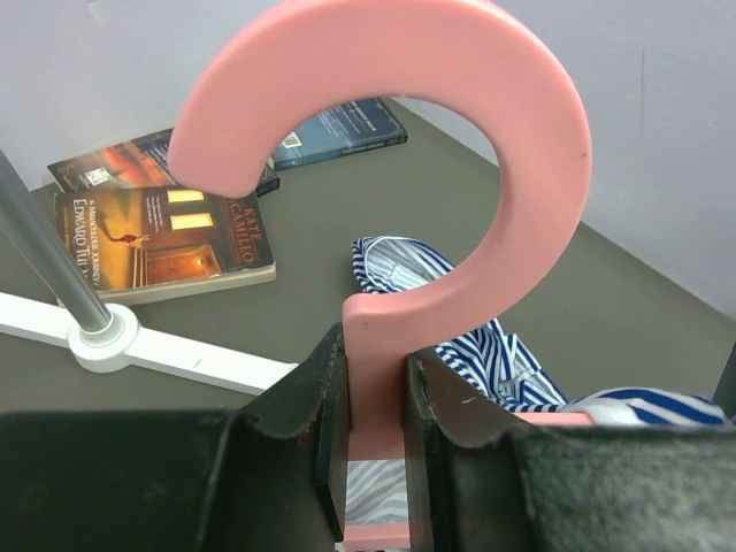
Q1. Taking 59 centimeters as the threshold, is the surface at (x=199, y=346) beyond it from the camera? (Y/N)
A1. N

Q2. Quick one: depth of the surface at (x=322, y=251)? (in centimeters)
A2. ~52.0 centimeters

Q3. How much distance separates the camera from the surface at (x=324, y=83)? (in centimeters)
A3. ~7.1 centimeters

Q4. Estimate depth: the surface at (x=274, y=297). (in centimeters)
A4. ~47.2 centimeters

Q5. The surface at (x=613, y=253) is how far from the camera? (in centimeters)
A5. ~60.4 centimeters

Q6. Depth ordering question: the surface at (x=27, y=332) in front of the surface at (x=397, y=453) relative to the camera? (Y/N)
A6. N

